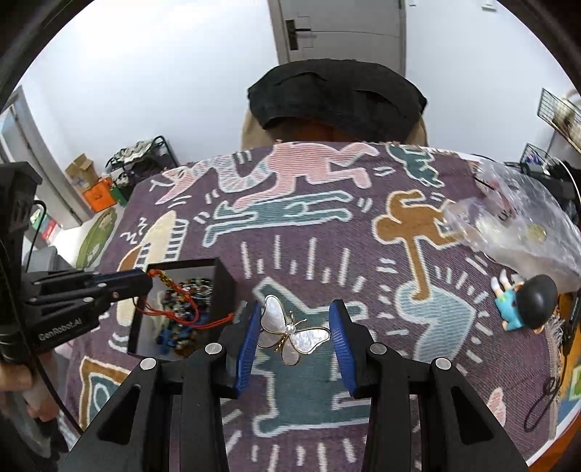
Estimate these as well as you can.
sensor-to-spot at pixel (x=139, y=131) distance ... 53.9 inches
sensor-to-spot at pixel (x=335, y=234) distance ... 11.8 inches
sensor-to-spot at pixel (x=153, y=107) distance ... 48.2 inches
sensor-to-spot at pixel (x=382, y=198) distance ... 12.9 inches
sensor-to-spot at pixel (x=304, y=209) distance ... 13.1 inches
